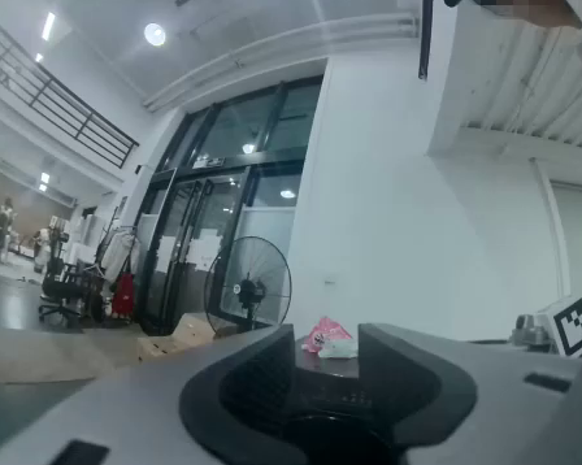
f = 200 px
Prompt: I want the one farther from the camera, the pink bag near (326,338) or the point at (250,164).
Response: point at (250,164)

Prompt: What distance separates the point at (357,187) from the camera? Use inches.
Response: 65.7

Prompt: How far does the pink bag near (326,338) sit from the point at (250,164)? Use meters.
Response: 2.435

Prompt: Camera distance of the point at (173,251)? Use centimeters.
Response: 279.9

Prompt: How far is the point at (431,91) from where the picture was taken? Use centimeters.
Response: 106.3

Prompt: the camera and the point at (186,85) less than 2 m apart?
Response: No.

